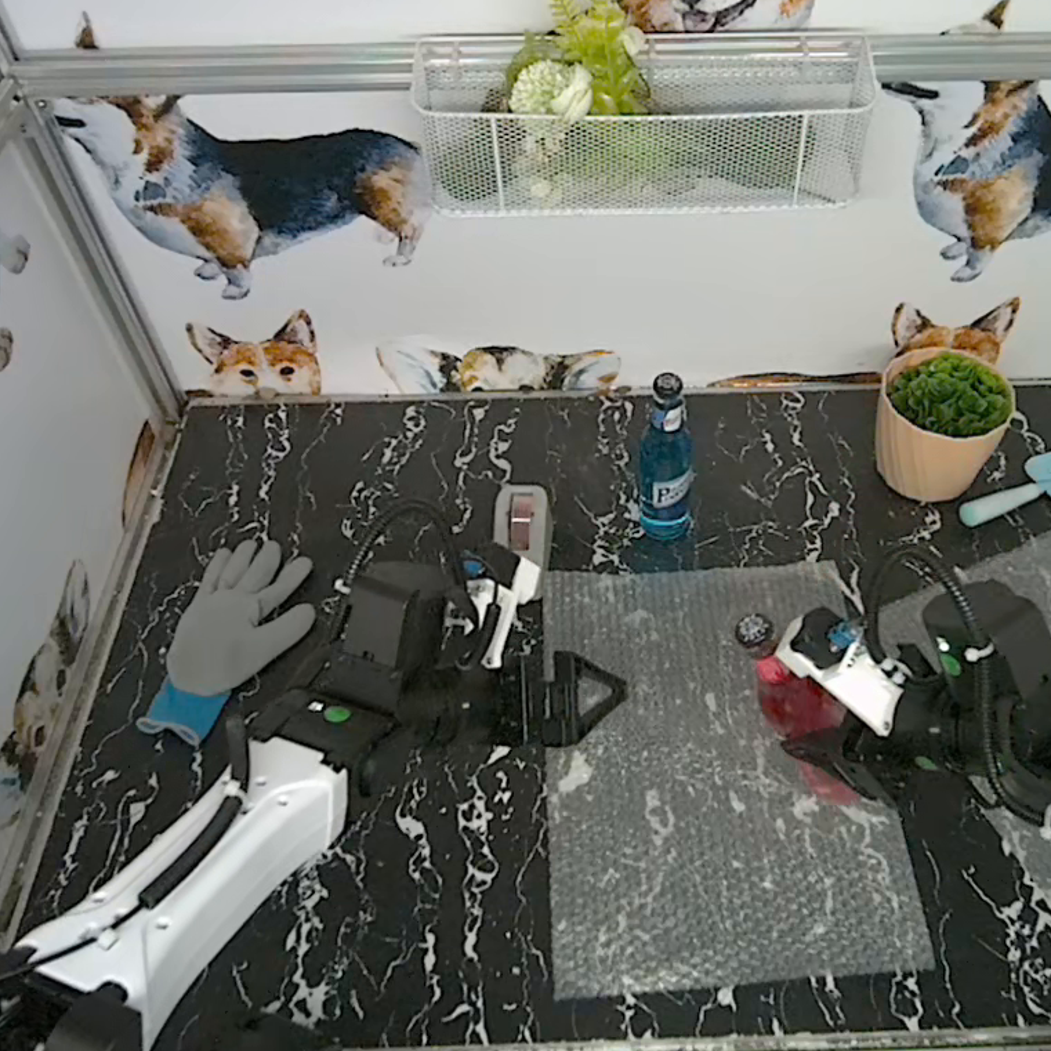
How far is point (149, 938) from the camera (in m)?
0.459
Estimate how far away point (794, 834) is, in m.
0.895
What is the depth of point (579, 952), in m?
0.834
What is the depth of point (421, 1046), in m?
0.793
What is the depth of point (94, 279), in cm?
109.4
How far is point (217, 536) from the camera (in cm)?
111.3
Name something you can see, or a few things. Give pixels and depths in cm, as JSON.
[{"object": "grey work glove", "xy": [240, 616], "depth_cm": 103.1}, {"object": "artificial fern with flower", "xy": [577, 93], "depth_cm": 82.8}, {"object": "potted green plant", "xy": [945, 415], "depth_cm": 106.4}, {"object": "grey tape dispenser", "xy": [522, 518], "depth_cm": 104.5}, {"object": "blue wine bottle", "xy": [667, 450], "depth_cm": 100.8}]
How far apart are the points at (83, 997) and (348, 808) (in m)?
0.189
